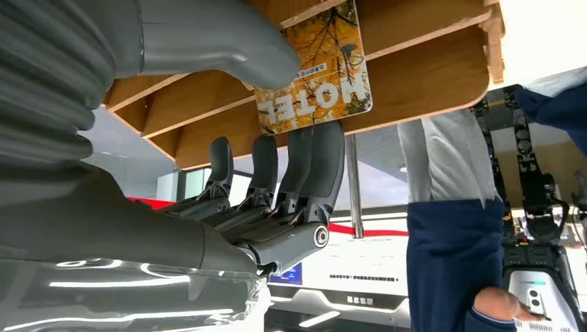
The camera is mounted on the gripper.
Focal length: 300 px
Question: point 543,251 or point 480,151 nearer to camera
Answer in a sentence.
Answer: I'd say point 480,151.

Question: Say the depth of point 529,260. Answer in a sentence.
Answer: I'd estimate 1.154 meters.

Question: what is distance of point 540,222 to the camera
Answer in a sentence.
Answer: That's 1.197 meters.

